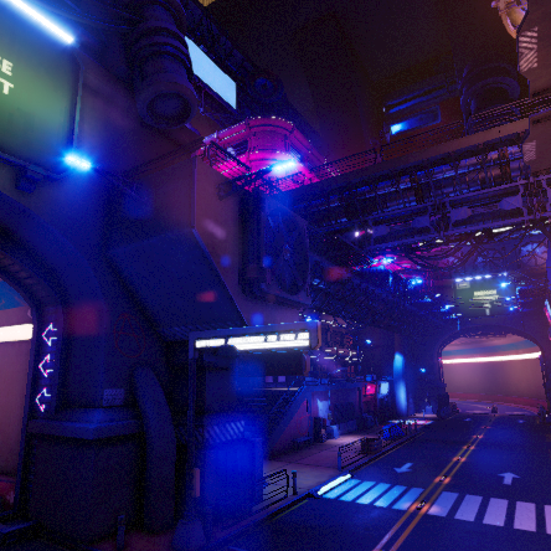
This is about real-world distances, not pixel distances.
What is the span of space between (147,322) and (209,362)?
3.34 m

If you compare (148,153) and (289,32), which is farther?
(289,32)

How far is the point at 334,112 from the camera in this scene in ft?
258

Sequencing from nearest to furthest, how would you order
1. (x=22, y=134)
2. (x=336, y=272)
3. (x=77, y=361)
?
1. (x=22, y=134)
2. (x=77, y=361)
3. (x=336, y=272)

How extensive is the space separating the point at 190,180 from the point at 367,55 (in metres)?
81.5

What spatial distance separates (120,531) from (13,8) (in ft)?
59.7

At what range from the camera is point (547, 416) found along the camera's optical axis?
4481cm

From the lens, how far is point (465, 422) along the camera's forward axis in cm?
4681

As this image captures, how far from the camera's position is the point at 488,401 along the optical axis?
7722 cm

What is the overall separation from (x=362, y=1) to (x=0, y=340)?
251 ft

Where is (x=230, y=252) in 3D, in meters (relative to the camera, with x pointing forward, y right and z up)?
(15.11, -1.75, 0.86)

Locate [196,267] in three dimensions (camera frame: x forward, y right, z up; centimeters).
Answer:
(1469, -296, 29)

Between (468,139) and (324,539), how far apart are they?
22.1 meters

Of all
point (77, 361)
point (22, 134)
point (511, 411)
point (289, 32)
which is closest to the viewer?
point (22, 134)

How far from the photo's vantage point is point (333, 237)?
20.5 meters

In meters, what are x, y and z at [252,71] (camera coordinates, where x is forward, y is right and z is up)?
(50.38, -2.98, 25.49)

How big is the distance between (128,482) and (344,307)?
64.9 feet

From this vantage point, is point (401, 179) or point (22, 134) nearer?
point (22, 134)

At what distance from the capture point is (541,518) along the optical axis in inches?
636

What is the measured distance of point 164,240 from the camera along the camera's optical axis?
14.5 metres

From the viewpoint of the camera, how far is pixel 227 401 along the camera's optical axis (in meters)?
18.2

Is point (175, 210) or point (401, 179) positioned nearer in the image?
point (175, 210)

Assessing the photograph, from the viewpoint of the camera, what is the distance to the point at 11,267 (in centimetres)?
1677
